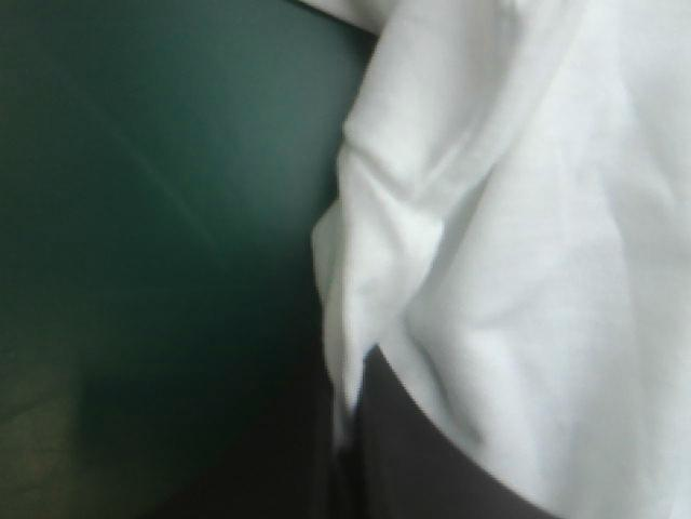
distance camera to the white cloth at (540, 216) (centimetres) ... 12.9
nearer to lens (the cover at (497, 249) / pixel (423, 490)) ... pixel (423, 490)
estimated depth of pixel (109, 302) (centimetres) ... 11.8
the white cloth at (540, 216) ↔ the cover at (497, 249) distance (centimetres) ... 1.4
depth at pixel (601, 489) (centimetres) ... 13.0
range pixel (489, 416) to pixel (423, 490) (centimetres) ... 6.5
